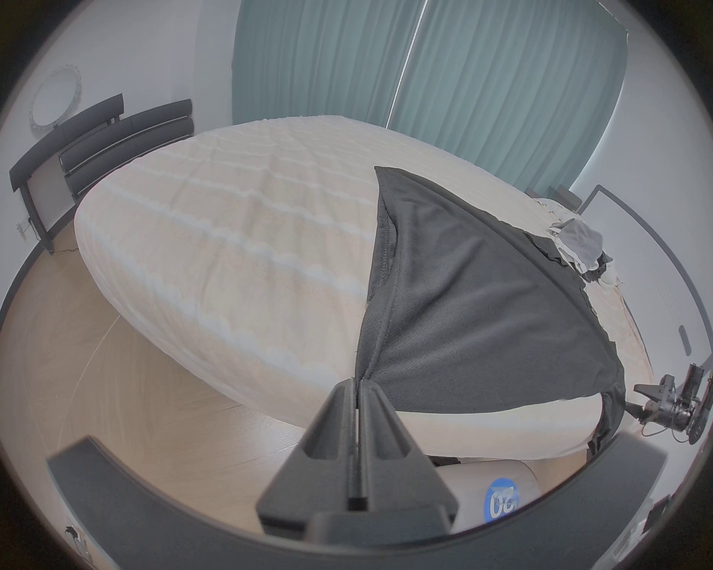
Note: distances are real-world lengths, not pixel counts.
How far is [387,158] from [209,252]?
489 millimetres

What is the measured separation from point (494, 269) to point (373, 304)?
0.600 feet

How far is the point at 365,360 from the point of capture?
12.1 centimetres

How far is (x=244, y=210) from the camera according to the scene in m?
0.19

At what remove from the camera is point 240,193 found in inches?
8.28

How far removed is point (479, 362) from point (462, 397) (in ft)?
0.12

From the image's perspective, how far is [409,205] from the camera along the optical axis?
0.27 meters

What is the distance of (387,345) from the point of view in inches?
5.19

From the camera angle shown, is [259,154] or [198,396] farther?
[198,396]

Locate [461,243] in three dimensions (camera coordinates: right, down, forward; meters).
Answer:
(0.140, -0.055, 0.234)

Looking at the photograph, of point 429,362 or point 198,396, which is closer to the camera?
point 429,362

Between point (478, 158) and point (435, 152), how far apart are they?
0.81 metres

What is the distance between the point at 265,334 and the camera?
0.411ft

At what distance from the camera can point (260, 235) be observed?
0.17m

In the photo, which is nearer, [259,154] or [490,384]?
[490,384]

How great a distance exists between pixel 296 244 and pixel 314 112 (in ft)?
6.23

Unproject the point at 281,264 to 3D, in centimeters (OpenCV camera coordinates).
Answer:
(-6.4, -1.8, 15.9)

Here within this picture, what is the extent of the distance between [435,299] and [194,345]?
0.21 m

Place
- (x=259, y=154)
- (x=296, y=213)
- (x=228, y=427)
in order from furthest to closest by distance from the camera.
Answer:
(x=228, y=427) → (x=259, y=154) → (x=296, y=213)

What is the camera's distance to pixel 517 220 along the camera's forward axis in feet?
1.46

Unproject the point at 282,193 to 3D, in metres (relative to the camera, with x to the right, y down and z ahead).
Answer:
(-0.097, -0.121, 0.231)

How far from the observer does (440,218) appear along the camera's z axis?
0.884ft

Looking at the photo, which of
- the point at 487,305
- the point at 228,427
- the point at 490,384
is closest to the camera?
the point at 490,384
